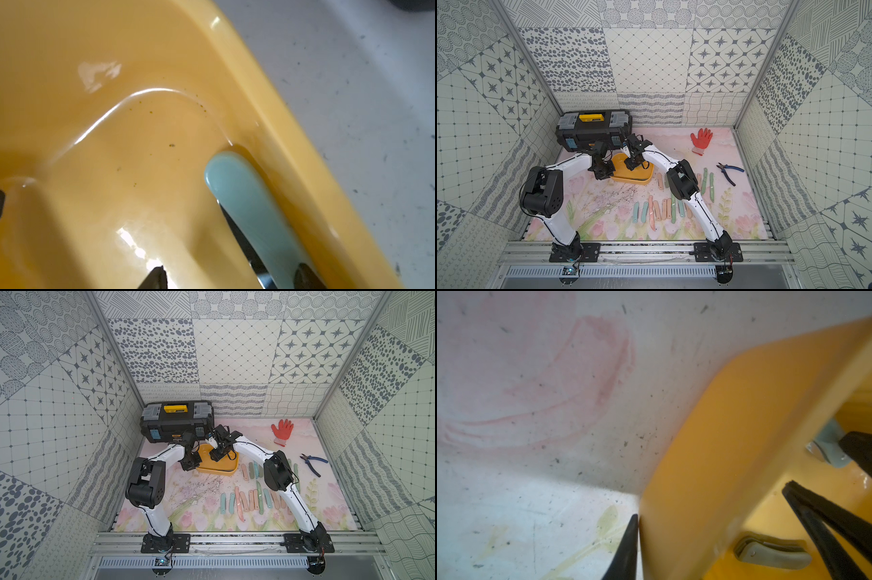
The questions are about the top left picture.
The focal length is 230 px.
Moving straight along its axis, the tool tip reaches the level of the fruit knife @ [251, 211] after 1.6 centimeters.
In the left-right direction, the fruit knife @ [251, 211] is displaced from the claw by 1.0 centimeters right.
